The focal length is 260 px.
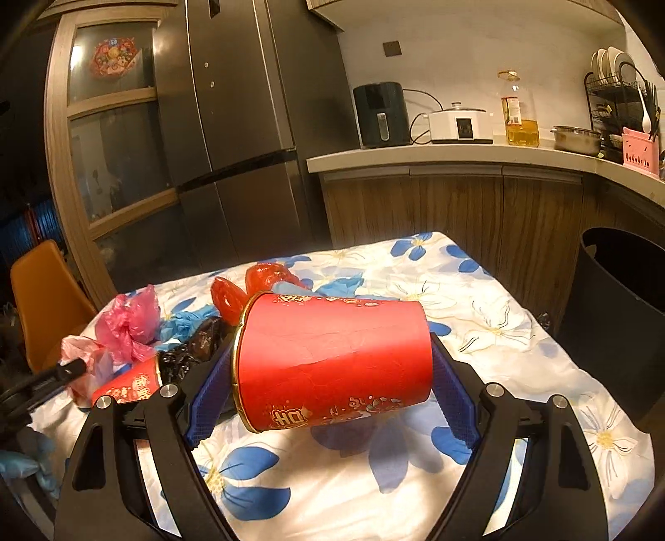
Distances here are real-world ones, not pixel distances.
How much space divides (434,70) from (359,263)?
1.168m

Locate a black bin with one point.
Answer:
[615,316]

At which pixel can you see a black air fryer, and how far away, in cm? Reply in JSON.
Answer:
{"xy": [380, 114], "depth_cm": 89.3}

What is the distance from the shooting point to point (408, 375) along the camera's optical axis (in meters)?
0.093

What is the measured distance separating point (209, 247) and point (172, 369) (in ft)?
3.567

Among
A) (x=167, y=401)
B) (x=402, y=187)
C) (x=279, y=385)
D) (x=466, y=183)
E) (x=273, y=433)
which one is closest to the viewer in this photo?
(x=167, y=401)

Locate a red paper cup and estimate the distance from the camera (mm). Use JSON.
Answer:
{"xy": [332, 358], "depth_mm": 95}

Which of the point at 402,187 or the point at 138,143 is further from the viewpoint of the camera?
the point at 138,143

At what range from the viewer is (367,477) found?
12.0 centimetres

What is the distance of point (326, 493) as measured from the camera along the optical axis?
114 millimetres

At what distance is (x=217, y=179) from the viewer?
0.898 metres

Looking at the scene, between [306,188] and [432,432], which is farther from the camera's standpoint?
[306,188]

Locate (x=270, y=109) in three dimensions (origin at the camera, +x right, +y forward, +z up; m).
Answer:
(-0.186, 0.665, 0.502)

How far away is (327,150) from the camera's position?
0.950 m

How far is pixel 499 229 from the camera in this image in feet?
2.190

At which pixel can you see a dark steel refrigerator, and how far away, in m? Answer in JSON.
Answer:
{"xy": [232, 124], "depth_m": 0.741}

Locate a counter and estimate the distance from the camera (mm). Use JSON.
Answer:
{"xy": [436, 156], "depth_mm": 650}

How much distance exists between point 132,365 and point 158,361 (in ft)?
0.458

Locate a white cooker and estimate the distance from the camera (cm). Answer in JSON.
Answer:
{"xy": [459, 124], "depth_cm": 74.3}

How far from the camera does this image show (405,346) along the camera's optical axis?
96mm

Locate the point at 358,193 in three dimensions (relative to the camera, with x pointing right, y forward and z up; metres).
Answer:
(0.092, 0.834, 0.264)

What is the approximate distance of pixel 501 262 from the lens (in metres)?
0.711

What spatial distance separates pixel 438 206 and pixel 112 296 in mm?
1355
